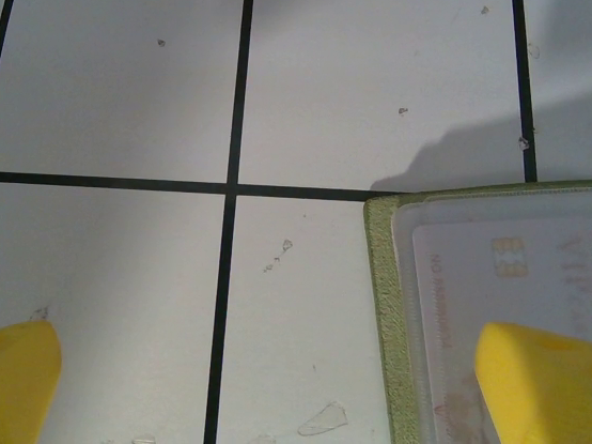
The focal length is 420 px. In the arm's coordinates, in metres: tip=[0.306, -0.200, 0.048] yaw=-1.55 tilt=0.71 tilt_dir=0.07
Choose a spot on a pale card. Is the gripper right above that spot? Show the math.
Pale card: at (502, 285)
Going straight down, the gripper lands at: (271, 329)
Gap right in the image ≈ 0.073 m
Gap up in the image ≈ 0.013 m
Image right, in the arm's axes = (cos(yaw), sin(yaw)) = (cos(-1.55), sin(-1.55)) = (0.021, -1.000)
Image up, in the arm's axes = (-sin(yaw), cos(yaw)) = (1.000, 0.021)
Move = gap right × image right + gap up × image up = 0.073 × (0.021, -1.000) + 0.013 × (1.000, 0.021) = (0.015, -0.073) m
New position = tip + move = (0.306, -0.200) + (0.015, -0.073) = (0.321, -0.273) m
Length of the move = √(0.015² + (-0.073)²) = 0.075 m
Lined up (within 0.02 m)? 0.075 ≥ 0.02, so no
